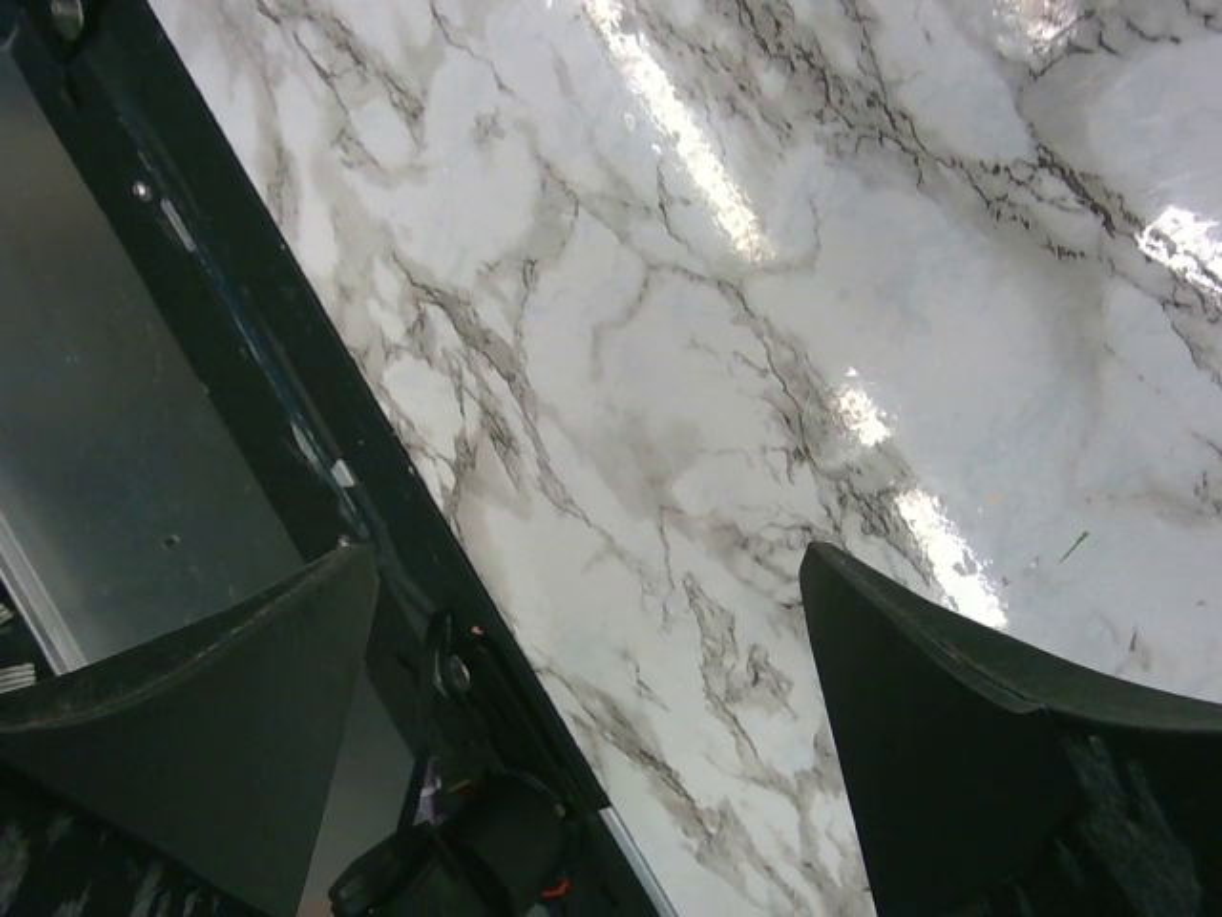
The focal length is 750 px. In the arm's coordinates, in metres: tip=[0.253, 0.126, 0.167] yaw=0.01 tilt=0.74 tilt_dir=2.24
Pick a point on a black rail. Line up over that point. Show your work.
Black rail: at (287, 362)
Where the gripper would land: (805, 400)
Error right in the picture ≈ -0.295 m
Error up in the picture ≈ -0.008 m (as if seen from straight overhead; perspective puts the point's pixel above the landing spot)
Picture right, in the arm's axes = (cos(yaw), sin(yaw)) = (cos(0.01), sin(0.01)) = (1.000, 0.010)
Picture up, in the arm's axes = (-sin(yaw), cos(yaw)) = (-0.010, 1.000)
Move = error right * picture right + error up * picture up = -0.295 * (1.000, 0.010) + (-0.008) * (-0.010, 1.000) = (-0.295, -0.011) m
Target = tip + move = (0.253, 0.126) + (-0.295, -0.011) = (-0.042, 0.115) m
Distance to move = sqrt((-0.295)^2 + (-0.011)^2) = 0.295 m
Lined up to begin with (within 0.02 m)? 0.295 >= 0.02, so no
